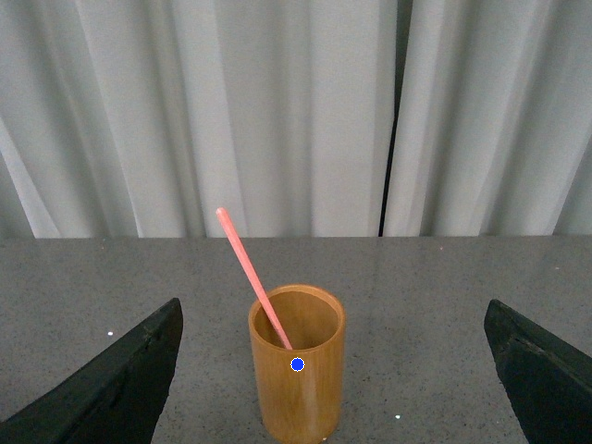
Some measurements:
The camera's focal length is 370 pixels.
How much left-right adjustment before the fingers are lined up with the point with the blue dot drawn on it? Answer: 0.8 cm left
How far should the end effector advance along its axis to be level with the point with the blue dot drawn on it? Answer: approx. 11.7 cm
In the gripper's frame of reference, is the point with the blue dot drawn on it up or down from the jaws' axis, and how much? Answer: 16.5 cm down
